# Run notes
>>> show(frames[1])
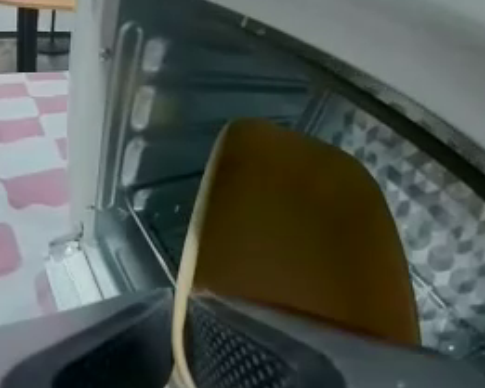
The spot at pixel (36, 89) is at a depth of 0.395 metres.
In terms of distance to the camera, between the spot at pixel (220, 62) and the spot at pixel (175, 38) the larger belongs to the spot at pixel (220, 62).
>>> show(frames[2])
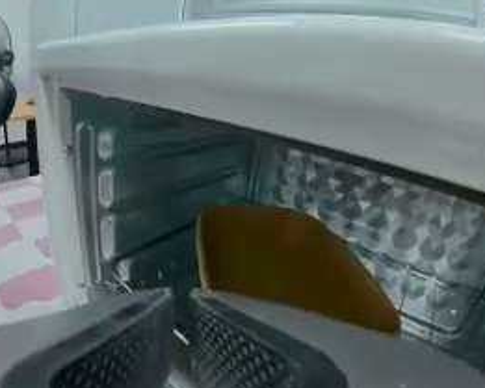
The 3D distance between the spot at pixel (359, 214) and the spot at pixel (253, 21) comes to 0.282 metres.
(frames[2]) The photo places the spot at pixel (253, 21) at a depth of 0.061 metres.
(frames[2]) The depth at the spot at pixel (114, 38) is 0.090 metres.
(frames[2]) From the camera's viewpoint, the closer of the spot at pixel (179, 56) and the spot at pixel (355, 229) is the spot at pixel (179, 56).
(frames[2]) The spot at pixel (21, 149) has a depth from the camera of 2.251 metres.
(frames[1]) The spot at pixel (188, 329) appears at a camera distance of 0.105 metres.
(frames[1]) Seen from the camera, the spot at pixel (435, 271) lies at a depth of 0.251 metres.
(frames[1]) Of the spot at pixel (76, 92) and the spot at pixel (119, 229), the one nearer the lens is the spot at pixel (76, 92).
